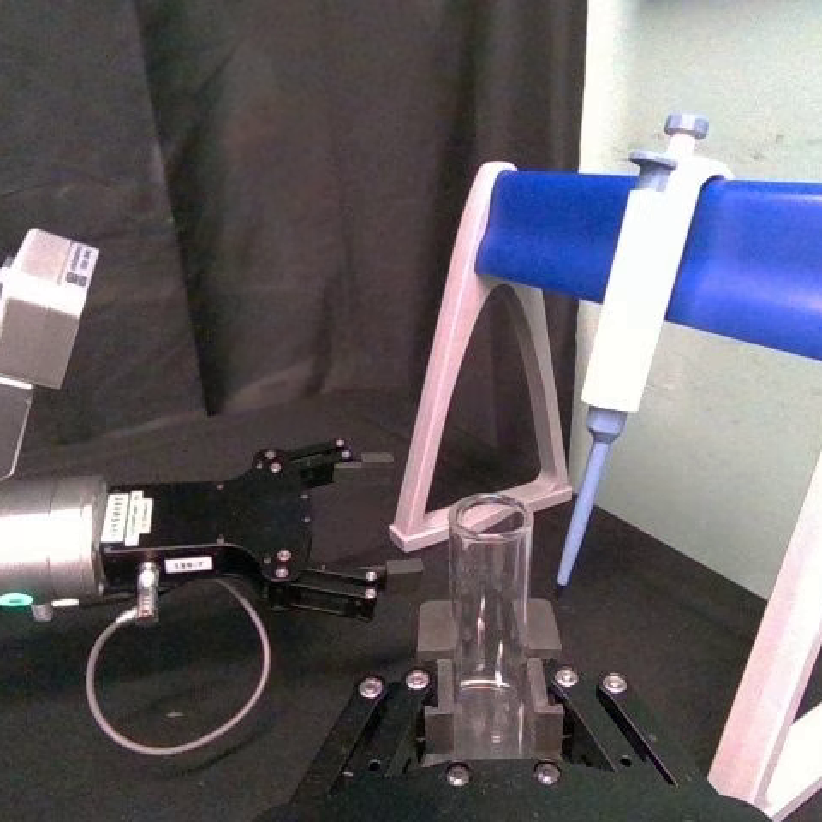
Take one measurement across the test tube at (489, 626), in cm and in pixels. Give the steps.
True size: about 1.5 cm
Opposite edges: (456, 626), (524, 626)
Size in pixels = 524 - 456 = 68 px
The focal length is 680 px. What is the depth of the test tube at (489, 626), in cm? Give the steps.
Distance = focal length * true size / size in pixels = 680 * 1.5 / 68 = 15.0 cm
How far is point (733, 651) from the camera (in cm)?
41.4
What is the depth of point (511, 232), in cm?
43.3
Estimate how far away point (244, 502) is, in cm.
34.3
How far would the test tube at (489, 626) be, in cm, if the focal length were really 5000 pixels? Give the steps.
Distance = focal length * true size / size in pixels = 5000 * 1.5 / 68 = 110.3 cm
